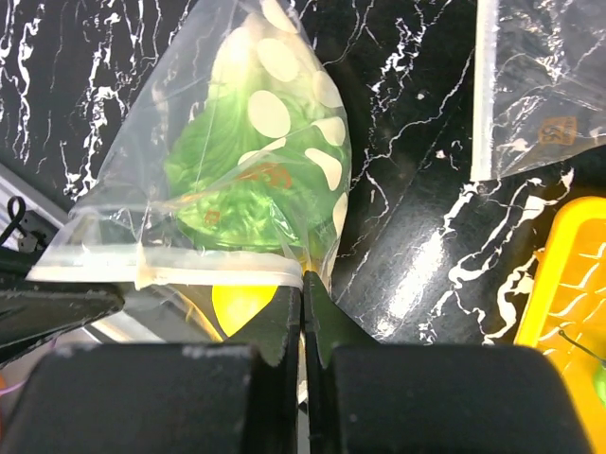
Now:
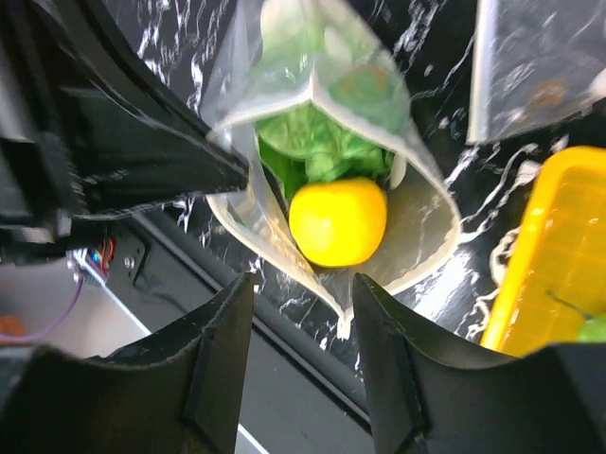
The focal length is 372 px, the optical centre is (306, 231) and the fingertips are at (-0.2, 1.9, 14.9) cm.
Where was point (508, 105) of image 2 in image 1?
[515, 139]
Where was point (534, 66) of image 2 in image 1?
[543, 100]
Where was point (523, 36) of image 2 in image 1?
[528, 62]
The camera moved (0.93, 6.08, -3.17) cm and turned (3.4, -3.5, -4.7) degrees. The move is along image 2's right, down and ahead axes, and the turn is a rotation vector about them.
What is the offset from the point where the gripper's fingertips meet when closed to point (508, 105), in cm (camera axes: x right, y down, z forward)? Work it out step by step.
In image 1: (515, 139)
Lens distortion: small
Without the rotation = (515, 139) rotated by (-3.4, 3.5, 4.7) degrees = (550, 178)
Parallax in y = 178 − 105 = 73 px
Pixels from centre = 178 − 231 = -53 px
Depth = (focal length × move down − pixels from centre × move ahead) ÷ parallax = (372 × 6.08 − (-53) × (-3.17)) ÷ 73 = (2261.76 − 168.01) ÷ 73 = 2093.75 ÷ 73 = 28.7 cm
Right of the camera ≈ 15.8 cm
Down from the camera ≈ -9.8 cm
From the fingertips = (right, down, depth) − fingertips = (15.8, -9.8, 28.7) − (-0.2, 1.9, 14.9) = (16.0, -11.7, 13.8) cm
Would the fingertips close on that exact spot? no
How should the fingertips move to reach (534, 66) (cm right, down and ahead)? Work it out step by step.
In image 1: (543, 100)
Lens distortion: small
Without the rotation = (543, 100) rotated by (-3.4, 3.5, 4.7) degrees = (581, 140)
Parallax in y = 140 − 66 = 74 px
Pixels from centre = 140 − 231 = -91 px
Depth = (focal length × move down − pixels from centre × move ahead) ÷ parallax = (372 × 6.08 − (-91) × (-3.17)) ÷ 74 = (2261.76 − 288.47) ÷ 74 = 1973.29 ÷ 74 = 26.7 cm
Right of the camera ≈ 16.6 cm
Down from the camera ≈ -11.9 cm
From the fingertips = (right, down, depth) − fingertips = (16.6, -11.9, 26.7) − (-0.2, 1.9, 14.9) = (16.8, -13.8, 11.8) cm
Would the fingertips close on that exact spot? no
